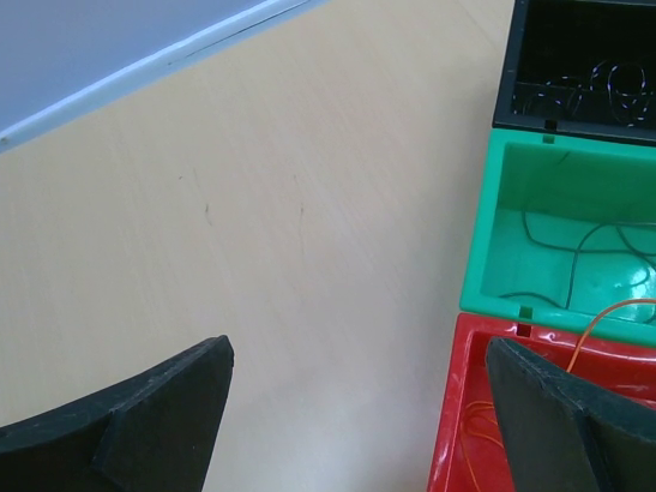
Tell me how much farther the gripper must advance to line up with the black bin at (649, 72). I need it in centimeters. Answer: about 26.5 centimeters
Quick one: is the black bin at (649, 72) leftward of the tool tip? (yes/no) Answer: no
